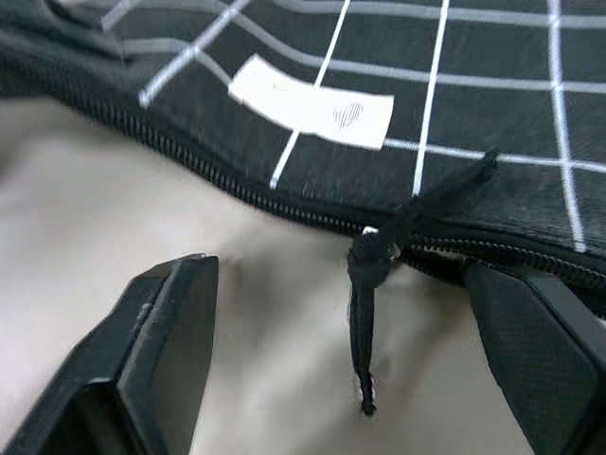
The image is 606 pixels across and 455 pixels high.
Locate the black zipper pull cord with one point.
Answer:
(365, 284)

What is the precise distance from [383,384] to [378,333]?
13 mm

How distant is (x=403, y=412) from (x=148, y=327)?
6.6cm

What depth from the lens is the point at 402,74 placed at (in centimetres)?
12.8

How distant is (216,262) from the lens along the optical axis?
9.4cm

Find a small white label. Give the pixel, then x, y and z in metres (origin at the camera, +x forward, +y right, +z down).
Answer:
[312, 101], at (0.123, 0.005, -0.041)

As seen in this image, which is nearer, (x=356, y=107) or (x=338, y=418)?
(x=338, y=418)

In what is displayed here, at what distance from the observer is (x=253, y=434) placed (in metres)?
0.095

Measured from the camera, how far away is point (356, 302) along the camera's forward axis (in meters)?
0.102

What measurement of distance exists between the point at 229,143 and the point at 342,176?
34 millimetres

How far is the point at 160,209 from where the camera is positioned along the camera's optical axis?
0.406ft

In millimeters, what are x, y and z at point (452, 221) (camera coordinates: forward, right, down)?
(91, 38, -1)

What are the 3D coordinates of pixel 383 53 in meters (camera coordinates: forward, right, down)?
(0.133, 0.031, -0.062)

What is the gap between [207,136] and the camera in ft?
0.355

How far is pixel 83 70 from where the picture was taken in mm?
104

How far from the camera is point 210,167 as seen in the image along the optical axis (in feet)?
0.355

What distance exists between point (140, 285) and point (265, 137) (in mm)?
60

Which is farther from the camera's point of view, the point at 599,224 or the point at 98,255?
the point at 98,255

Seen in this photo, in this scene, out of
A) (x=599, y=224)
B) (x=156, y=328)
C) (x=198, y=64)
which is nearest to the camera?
(x=156, y=328)
